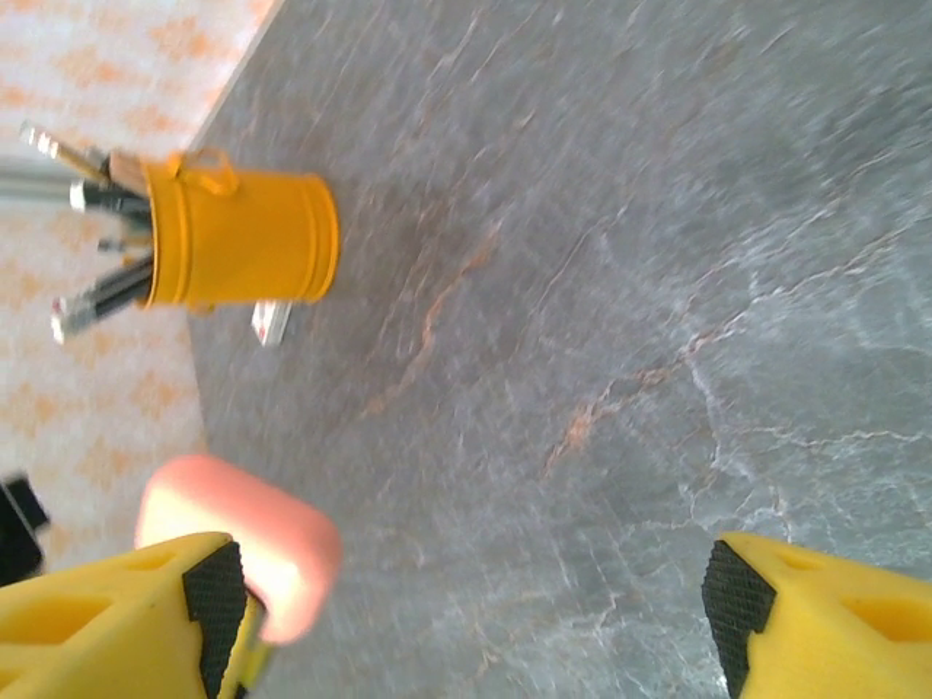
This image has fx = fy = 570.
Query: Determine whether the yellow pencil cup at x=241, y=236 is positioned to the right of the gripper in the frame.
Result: No.
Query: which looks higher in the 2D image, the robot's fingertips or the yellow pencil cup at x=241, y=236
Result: The yellow pencil cup at x=241, y=236 is higher in the 2D image.
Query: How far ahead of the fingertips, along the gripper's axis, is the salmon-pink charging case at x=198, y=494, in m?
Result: That'd be 0.056 m.
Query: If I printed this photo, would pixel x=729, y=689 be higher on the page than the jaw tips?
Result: No.
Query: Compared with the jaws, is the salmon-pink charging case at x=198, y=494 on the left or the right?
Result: Left, judging by the image.
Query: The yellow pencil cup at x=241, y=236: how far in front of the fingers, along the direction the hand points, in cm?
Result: About 27.2 cm along the axis.
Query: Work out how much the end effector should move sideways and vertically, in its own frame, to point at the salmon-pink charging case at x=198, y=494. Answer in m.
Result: It's 0.077 m left and 0.035 m down in the gripper's frame.
